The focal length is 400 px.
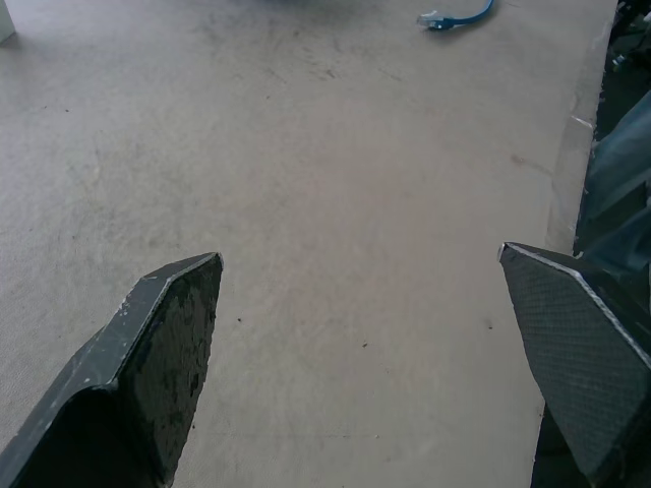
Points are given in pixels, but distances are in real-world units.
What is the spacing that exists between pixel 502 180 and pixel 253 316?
0.574ft

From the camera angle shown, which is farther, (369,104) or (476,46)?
(476,46)

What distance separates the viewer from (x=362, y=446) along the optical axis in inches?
5.40

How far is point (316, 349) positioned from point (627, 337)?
0.358ft

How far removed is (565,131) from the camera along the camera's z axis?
29.2 cm

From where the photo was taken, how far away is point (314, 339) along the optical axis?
156mm

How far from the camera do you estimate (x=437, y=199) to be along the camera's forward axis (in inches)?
8.66

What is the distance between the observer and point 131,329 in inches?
2.54

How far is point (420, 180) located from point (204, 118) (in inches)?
4.77

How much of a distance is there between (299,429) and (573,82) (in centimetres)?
36.0

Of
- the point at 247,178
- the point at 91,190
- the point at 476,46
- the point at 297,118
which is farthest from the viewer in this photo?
the point at 476,46

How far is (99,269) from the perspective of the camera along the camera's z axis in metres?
0.148

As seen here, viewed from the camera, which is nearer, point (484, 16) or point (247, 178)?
point (247, 178)

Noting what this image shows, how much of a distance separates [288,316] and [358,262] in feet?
0.141

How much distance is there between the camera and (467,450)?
14.5 cm

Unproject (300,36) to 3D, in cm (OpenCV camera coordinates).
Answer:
(-1.8, -14.7, 28.1)

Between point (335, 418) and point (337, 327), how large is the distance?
0.035 meters

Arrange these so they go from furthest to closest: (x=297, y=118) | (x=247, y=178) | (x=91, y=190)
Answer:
(x=297, y=118) → (x=247, y=178) → (x=91, y=190)

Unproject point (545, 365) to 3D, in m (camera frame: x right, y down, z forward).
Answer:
(0.045, 0.025, 0.082)

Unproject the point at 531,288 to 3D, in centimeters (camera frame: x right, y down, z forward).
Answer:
(4.5, 0.9, 8.7)

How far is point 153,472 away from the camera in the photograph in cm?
6.7

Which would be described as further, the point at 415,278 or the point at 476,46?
the point at 476,46

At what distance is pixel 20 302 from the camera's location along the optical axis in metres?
0.133
